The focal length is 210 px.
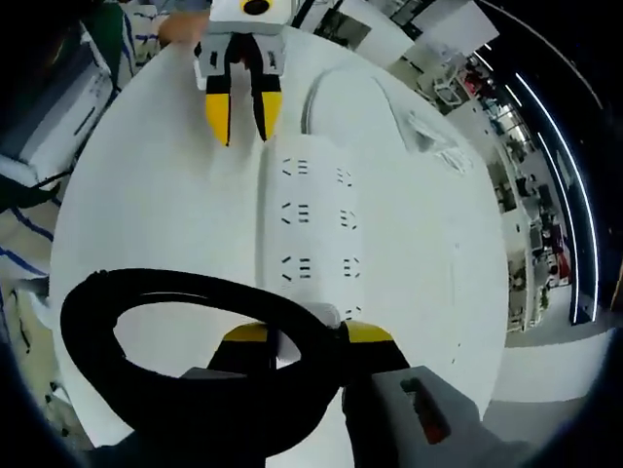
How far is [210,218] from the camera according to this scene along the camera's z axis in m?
0.177

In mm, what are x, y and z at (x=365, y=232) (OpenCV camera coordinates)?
(65, -2, 235)

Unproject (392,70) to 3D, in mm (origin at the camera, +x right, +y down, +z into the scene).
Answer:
(1192, -2341, 2087)

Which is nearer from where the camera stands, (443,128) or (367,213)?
(367,213)

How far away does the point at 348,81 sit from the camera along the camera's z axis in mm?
313

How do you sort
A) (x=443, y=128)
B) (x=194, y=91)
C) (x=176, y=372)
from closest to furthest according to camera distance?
(x=176, y=372) → (x=194, y=91) → (x=443, y=128)

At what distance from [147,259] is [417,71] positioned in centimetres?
455.8

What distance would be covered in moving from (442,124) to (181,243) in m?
0.720

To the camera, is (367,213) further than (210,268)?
Yes

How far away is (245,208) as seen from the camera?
7.44 inches

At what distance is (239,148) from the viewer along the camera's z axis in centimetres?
19.9

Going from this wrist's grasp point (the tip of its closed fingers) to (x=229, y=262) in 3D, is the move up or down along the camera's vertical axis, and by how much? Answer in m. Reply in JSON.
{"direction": "up", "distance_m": 0.029}

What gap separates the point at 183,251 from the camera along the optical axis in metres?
0.162

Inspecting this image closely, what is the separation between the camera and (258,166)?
0.202 metres

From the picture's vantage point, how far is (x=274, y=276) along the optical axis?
183mm

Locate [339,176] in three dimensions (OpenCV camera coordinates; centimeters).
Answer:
(3.5, -6.8, 23.9)

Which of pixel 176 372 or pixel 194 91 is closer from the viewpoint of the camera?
pixel 176 372

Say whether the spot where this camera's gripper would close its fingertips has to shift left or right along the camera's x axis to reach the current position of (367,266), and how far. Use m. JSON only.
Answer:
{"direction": "right", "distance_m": 0.054}

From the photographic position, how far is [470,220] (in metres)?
0.393

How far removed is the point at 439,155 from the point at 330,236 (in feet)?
1.163

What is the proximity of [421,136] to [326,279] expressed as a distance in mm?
355

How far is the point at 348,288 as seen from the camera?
0.209 m

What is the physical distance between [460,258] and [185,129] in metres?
0.494

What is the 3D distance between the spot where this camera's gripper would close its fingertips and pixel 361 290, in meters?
0.098

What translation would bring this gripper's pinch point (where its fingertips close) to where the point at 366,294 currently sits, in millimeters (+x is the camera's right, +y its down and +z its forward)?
(52, 12, 89)

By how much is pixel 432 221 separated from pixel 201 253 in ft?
1.107

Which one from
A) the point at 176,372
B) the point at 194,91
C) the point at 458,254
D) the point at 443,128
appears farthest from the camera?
the point at 443,128
